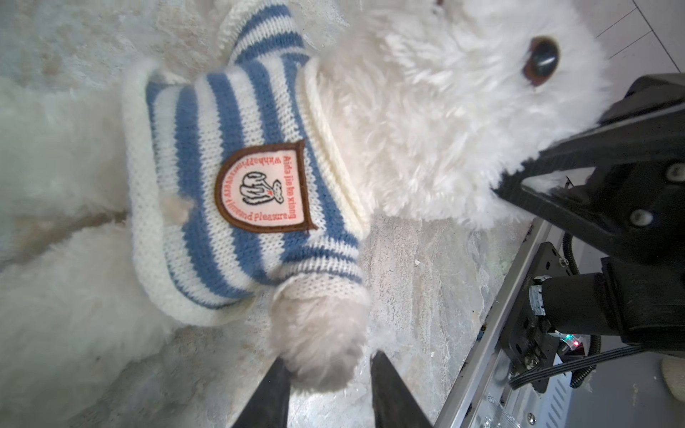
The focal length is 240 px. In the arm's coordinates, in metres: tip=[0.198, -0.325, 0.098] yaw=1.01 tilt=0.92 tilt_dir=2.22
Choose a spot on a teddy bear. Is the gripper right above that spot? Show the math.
Teddy bear: at (234, 179)
Going straight down, the gripper lands at: (328, 365)
Gap right in the image ~ -0.043 m
Gap up in the image ~ 0.064 m
Image right, in the arm's axes = (cos(yaw), sin(yaw)) = (cos(1.01), sin(1.01)) = (0.532, 0.847)
Image up, in the arm's axes = (-sin(yaw), cos(yaw)) = (-0.847, 0.532)
Move = gap right * image right + gap up * image up = -0.043 * (0.532, 0.847) + 0.064 * (-0.847, 0.532) = (-0.077, -0.002) m
Target = tip + move = (0.198, -0.325) + (-0.077, -0.002) = (0.121, -0.327) m
Distance to move = sqrt((-0.077)**2 + (-0.002)**2) = 0.077 m
Lined up (within 0.02 m)? 0.077 >= 0.02, so no
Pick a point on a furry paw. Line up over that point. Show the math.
Furry paw: at (317, 326)
Going straight down, the gripper lands at: (328, 365)
Gap right in the image ~ -0.009 m
Gap up in the image ~ 0.014 m
Image right, in the arm's axes = (cos(yaw), sin(yaw)) = (cos(1.01), sin(1.01)) = (0.532, 0.847)
Image up, in the arm's axes = (-sin(yaw), cos(yaw)) = (-0.847, 0.532)
Move = gap right * image right + gap up * image up = -0.009 * (0.532, 0.847) + 0.014 * (-0.847, 0.532) = (-0.017, 0.000) m
Target = tip + move = (0.198, -0.325) + (-0.017, 0.000) = (0.181, -0.325) m
Distance to move = sqrt((-0.017)**2 + 0.000**2) = 0.017 m
Already lined up (within 0.02 m)? 0.017 < 0.02, so yes
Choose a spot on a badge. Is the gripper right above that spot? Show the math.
Badge: at (260, 190)
Going straight down, the gripper lands at: (328, 365)
Gap right in the image ~ -0.034 m
Gap up in the image ~ 0.060 m
Image right, in the arm's axes = (cos(yaw), sin(yaw)) = (cos(1.01), sin(1.01)) = (0.532, 0.847)
Image up, in the arm's axes = (-sin(yaw), cos(yaw)) = (-0.847, 0.532)
Move = gap right * image right + gap up * image up = -0.034 * (0.532, 0.847) + 0.060 * (-0.847, 0.532) = (-0.069, 0.003) m
Target = tip + move = (0.198, -0.325) + (-0.069, 0.003) = (0.129, -0.322) m
Distance to move = sqrt((-0.069)**2 + 0.003**2) = 0.069 m
Lined up (within 0.02 m)? 0.069 >= 0.02, so no
